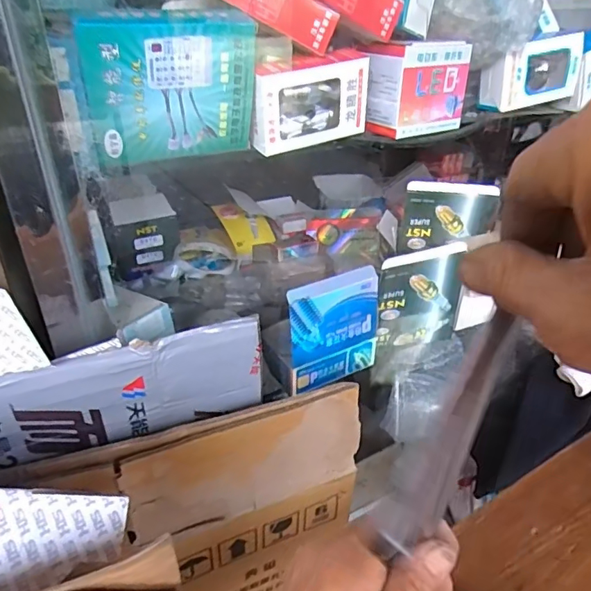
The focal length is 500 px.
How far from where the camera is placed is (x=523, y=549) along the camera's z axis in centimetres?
44.4

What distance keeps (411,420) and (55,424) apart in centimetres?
54.5

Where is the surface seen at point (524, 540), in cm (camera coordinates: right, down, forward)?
(20.8, 22.2, 45.2)

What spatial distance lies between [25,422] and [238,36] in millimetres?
359

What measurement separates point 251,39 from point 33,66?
16.5cm

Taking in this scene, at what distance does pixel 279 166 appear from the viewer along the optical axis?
1.612 metres

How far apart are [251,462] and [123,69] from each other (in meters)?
0.360

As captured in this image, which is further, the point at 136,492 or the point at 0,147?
the point at 136,492

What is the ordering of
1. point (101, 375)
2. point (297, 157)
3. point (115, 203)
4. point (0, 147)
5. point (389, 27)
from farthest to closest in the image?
point (297, 157), point (115, 203), point (389, 27), point (101, 375), point (0, 147)

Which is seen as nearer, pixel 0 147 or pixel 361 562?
pixel 361 562

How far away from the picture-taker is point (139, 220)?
75.2 cm

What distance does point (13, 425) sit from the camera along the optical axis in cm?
40.5

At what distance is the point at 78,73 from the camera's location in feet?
1.227

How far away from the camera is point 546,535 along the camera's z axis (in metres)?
0.459

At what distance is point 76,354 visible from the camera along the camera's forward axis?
0.407 meters

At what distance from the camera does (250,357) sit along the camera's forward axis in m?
0.465

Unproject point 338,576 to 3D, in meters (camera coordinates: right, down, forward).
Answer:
(0.019, 0.121, 0.214)

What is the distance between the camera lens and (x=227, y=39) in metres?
0.396

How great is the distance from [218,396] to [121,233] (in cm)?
37.9

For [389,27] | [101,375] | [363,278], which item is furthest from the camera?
[363,278]

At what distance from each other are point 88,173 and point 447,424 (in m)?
0.664

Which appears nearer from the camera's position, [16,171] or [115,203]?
[16,171]

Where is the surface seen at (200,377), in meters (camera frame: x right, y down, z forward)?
(-0.087, 0.075, 0.458)
